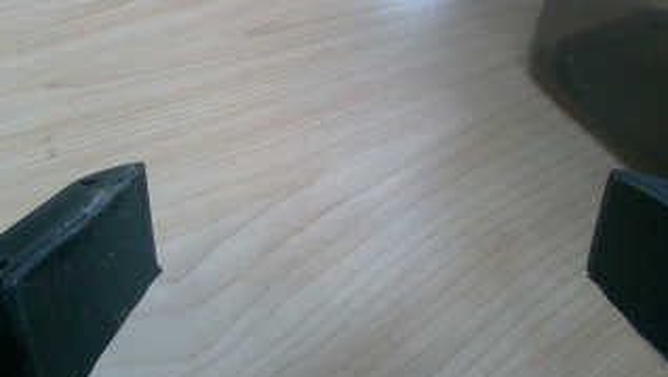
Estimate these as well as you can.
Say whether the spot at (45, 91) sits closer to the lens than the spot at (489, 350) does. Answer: no
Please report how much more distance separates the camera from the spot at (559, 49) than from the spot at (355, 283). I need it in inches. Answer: Close to 2.0 inches.
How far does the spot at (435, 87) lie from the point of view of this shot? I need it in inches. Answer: Approximately 8.1 inches.
